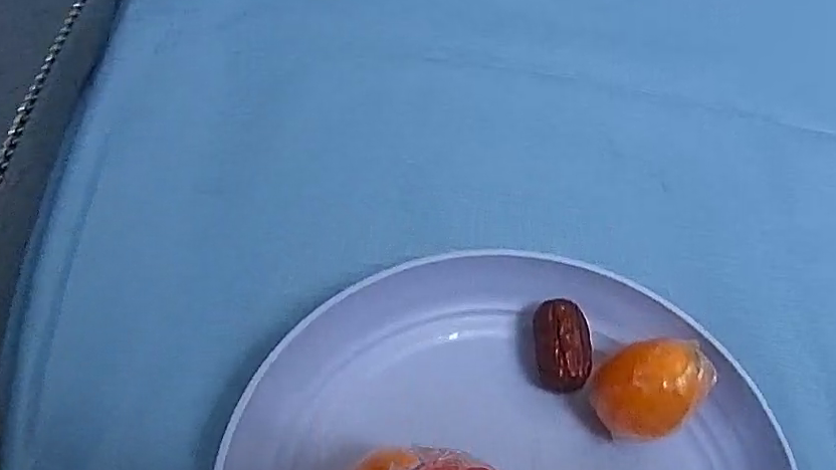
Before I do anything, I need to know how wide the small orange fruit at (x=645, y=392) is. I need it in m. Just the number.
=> 0.041
